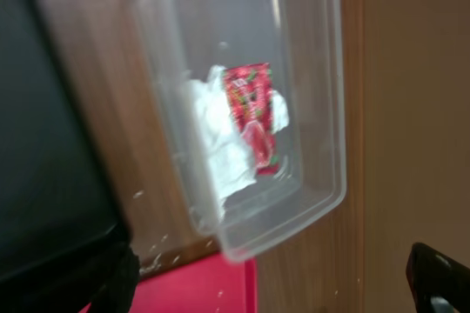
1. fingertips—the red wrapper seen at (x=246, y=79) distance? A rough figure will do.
261 mm
